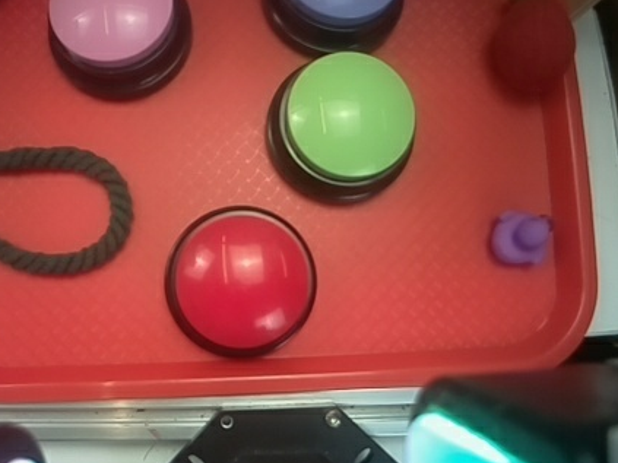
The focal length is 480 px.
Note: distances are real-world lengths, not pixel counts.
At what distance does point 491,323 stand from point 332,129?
0.498ft

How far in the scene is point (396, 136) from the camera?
272 millimetres

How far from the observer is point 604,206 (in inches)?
12.89

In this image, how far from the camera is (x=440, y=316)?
0.976ft

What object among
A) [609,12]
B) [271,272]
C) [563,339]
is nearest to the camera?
[271,272]

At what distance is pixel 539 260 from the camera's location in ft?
1.013

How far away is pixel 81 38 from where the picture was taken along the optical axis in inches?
10.17

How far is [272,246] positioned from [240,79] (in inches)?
4.39

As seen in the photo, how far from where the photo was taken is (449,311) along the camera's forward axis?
0.981 feet

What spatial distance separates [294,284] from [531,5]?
224 mm

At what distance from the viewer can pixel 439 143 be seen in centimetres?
31.4

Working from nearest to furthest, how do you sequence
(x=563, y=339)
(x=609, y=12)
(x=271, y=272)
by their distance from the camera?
1. (x=271, y=272)
2. (x=563, y=339)
3. (x=609, y=12)

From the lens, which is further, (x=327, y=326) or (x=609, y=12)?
(x=609, y=12)

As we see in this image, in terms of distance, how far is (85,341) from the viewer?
0.854 ft

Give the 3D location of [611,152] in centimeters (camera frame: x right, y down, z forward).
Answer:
(19.7, -5.2, 33.4)

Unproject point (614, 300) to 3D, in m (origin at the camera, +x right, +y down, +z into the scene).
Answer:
(0.194, 0.043, 0.318)

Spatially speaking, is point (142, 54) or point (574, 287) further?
point (574, 287)

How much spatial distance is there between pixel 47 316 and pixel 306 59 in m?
0.220

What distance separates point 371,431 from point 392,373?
3.7 centimetres

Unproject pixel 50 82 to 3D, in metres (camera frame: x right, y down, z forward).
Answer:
(-0.155, -0.092, 0.279)

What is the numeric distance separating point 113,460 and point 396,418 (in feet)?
0.550

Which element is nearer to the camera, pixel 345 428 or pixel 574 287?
pixel 345 428

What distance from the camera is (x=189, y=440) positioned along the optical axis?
0.261 m
